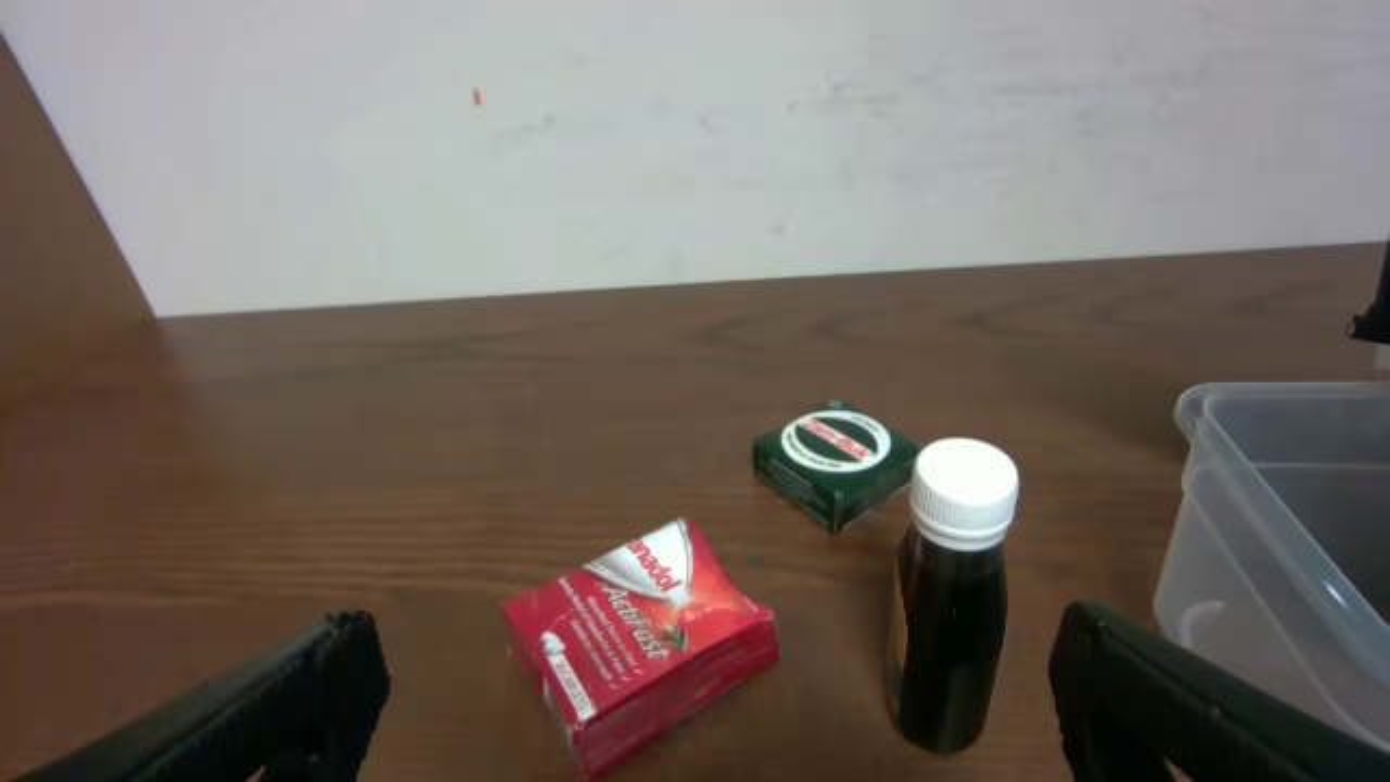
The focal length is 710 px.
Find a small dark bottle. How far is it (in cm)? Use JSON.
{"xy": [948, 617], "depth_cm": 21.8}
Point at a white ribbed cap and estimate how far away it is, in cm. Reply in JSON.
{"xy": [963, 474], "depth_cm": 20.7}
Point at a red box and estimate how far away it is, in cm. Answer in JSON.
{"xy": [639, 633], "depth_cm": 26.2}
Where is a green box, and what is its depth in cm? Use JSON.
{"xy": [832, 459], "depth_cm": 35.7}
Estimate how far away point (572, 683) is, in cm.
24.8
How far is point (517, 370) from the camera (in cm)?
52.1
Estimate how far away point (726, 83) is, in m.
0.543
